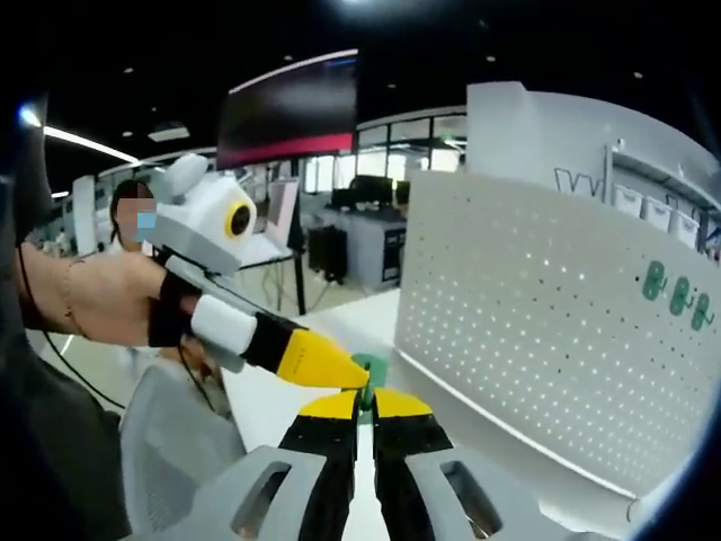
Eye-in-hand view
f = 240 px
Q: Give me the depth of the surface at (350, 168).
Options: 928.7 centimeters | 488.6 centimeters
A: 488.6 centimeters
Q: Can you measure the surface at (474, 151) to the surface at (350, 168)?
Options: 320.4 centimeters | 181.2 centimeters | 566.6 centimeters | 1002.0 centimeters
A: 320.4 centimeters
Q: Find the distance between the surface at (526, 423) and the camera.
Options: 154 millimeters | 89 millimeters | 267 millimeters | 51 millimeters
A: 267 millimeters
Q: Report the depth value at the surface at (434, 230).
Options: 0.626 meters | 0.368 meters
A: 0.368 meters
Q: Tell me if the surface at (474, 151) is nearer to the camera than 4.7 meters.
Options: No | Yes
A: Yes
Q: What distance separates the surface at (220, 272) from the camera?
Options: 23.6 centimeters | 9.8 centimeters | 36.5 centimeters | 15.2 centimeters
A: 15.2 centimeters
